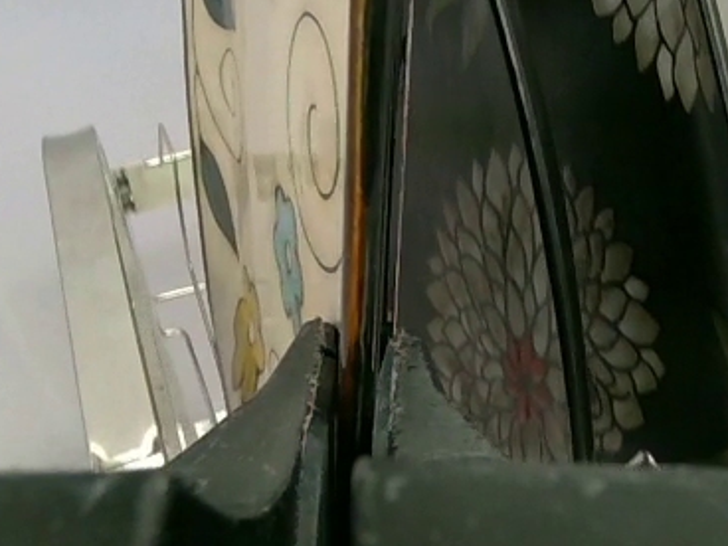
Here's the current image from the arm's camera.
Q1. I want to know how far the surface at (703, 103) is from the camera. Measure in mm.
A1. 209 millimetres.

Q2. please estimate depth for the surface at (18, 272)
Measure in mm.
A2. The camera is 487 millimetres from the surface at (18, 272).

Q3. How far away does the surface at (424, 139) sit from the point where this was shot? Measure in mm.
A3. Approximately 265 millimetres.

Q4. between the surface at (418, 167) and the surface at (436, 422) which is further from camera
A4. The surface at (418, 167), I'd say.

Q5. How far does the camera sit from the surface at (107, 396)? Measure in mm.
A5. I'd say 228 millimetres.

